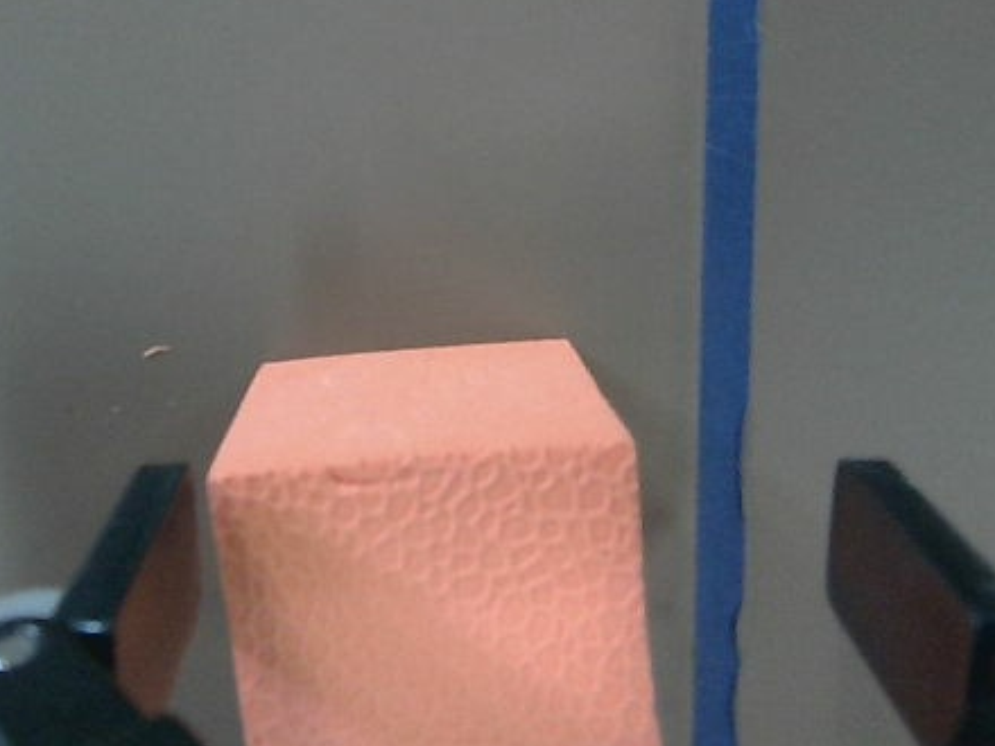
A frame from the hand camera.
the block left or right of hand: left
